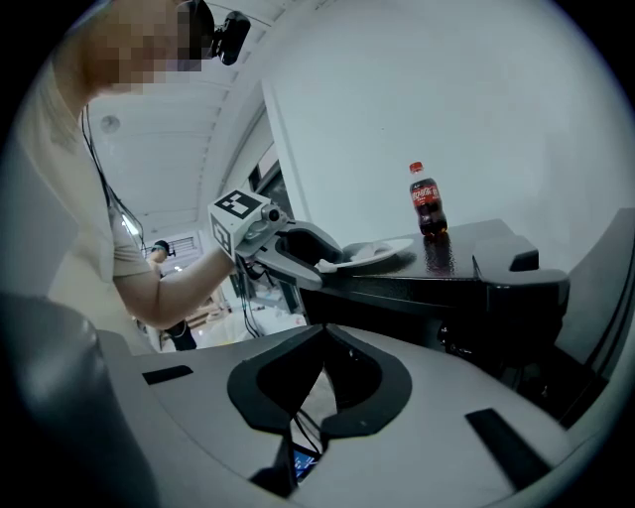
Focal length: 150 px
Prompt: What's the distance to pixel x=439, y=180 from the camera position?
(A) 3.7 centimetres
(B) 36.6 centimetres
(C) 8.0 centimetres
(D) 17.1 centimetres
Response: B

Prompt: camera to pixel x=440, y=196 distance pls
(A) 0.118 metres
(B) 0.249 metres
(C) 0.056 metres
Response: B

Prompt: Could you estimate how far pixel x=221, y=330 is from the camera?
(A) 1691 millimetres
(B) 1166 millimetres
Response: A

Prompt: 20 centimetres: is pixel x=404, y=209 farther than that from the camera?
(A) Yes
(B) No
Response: A

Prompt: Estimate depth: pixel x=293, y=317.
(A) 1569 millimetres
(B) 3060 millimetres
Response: A

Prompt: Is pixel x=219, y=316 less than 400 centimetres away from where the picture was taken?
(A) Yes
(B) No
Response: A

